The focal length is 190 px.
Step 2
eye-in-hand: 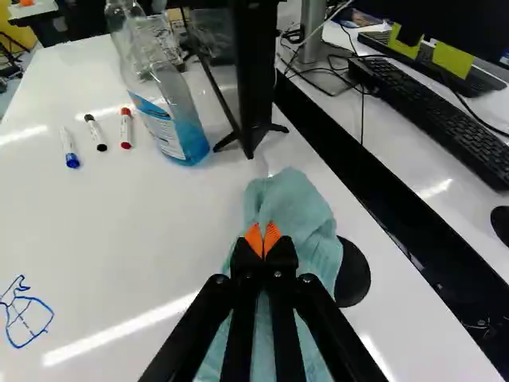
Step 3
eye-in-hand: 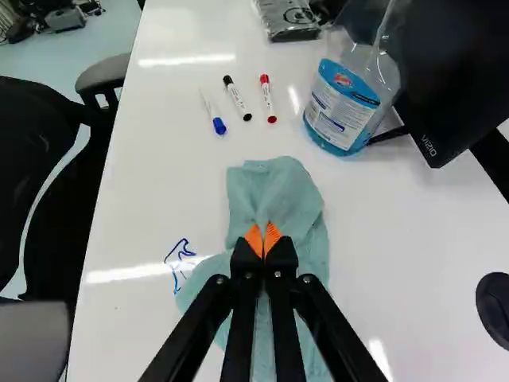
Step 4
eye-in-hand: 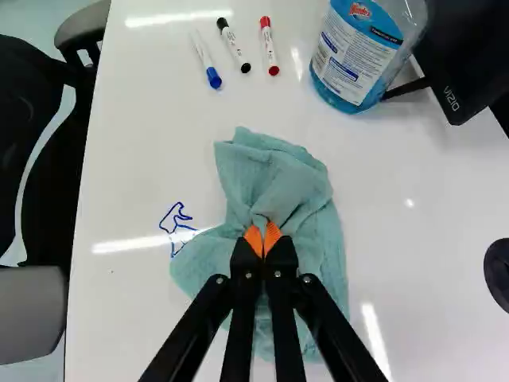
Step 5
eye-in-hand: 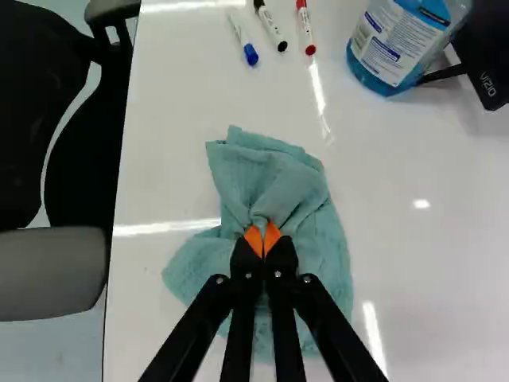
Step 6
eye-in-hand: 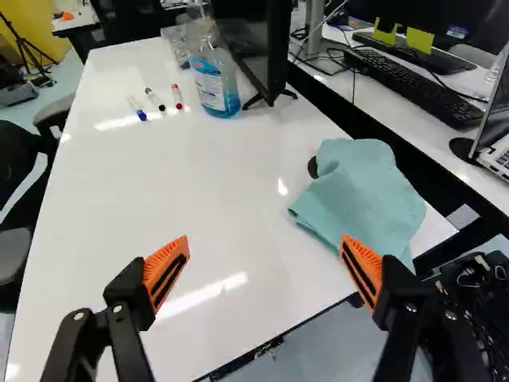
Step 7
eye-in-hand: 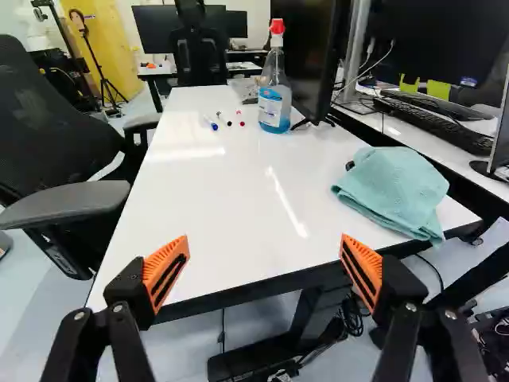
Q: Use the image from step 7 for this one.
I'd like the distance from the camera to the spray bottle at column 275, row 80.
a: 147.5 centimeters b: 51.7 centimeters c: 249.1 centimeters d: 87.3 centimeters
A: b
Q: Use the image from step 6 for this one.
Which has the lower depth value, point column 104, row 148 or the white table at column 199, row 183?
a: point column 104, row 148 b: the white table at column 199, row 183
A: b
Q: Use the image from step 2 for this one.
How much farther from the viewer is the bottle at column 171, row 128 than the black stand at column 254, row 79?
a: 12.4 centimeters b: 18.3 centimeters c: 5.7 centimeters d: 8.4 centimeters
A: c
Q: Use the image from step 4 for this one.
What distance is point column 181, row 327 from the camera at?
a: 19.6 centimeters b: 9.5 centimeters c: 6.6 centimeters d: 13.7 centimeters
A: b
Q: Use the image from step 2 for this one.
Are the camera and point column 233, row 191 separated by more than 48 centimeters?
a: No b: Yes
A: a
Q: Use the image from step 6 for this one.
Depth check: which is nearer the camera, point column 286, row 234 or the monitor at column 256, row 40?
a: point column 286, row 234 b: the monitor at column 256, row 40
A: a
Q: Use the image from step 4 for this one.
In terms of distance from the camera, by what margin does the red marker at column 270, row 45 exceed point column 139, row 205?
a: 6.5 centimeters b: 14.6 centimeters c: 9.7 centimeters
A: a
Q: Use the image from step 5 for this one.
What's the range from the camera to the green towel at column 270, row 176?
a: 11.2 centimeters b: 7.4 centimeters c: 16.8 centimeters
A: c
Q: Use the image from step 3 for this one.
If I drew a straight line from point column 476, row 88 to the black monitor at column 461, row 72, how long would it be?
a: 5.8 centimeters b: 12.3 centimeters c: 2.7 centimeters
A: c
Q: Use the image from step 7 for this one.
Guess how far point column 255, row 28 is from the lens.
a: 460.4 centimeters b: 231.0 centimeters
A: a
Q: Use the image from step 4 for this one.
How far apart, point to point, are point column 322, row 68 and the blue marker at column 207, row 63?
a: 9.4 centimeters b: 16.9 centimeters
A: b
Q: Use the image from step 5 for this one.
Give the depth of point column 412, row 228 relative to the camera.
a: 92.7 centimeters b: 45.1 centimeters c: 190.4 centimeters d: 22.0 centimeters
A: d
